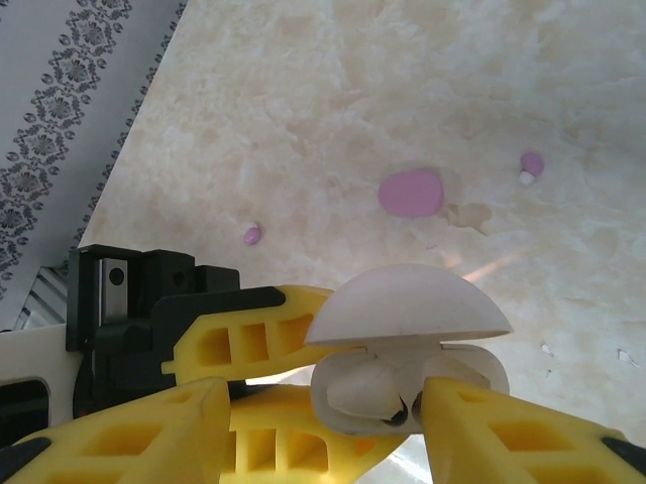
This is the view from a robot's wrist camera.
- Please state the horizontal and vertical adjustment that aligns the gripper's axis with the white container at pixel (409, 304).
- Lining up the fingers on the white container at pixel (409, 304) means moving them 1.8 cm right and 2.4 cm up.
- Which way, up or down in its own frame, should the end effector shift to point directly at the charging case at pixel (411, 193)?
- To aim directly at the charging case at pixel (411, 193), the end effector must shift, in its own frame, down.
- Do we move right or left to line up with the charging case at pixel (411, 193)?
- Relative to the gripper, the charging case at pixel (411, 193) is on the right.
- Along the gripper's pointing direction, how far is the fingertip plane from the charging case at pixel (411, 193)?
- The forward distance from the fingertips along the gripper's axis to the charging case at pixel (411, 193) is 28.2 cm.
